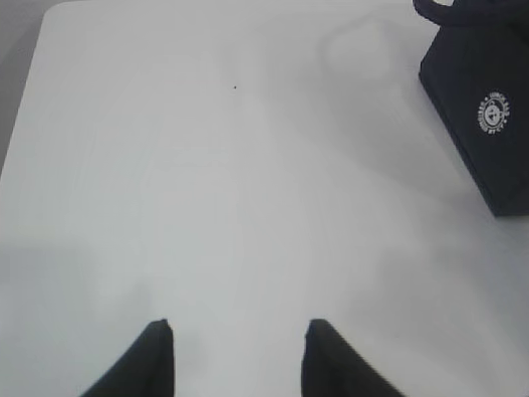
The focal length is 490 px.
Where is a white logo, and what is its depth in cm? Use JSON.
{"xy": [494, 113], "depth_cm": 42.3}
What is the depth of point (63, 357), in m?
0.371
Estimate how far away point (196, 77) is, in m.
0.577
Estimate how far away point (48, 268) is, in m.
0.420
